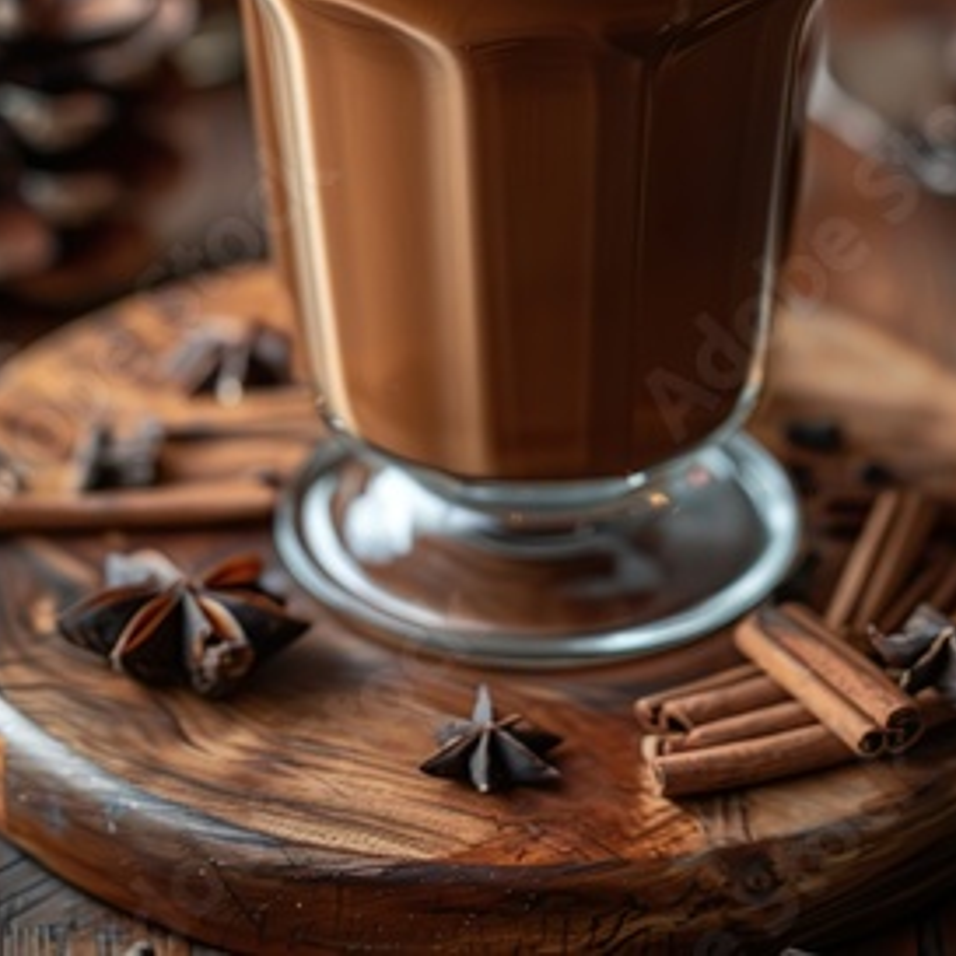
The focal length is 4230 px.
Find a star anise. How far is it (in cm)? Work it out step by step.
Pixel: (183, 621)
Edge pixels: (61, 614), (309, 625)
Size in pixels = sqrt((309 - 61)^2 + (625 - 614)^2) = 248 px
Actual size: about 3.3 cm
Distance = focal length * actual size / size in pixels = 4230 * 3.3 / 248 = 56.3 cm
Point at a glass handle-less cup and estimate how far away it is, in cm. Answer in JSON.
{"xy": [534, 180], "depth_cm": 53.5}
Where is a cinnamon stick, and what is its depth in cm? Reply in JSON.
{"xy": [831, 751], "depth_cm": 53.9}
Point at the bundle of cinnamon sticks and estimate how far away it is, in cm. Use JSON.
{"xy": [838, 667], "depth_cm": 55.0}
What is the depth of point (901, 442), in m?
0.607
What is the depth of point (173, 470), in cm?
60.0
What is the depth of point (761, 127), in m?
0.548
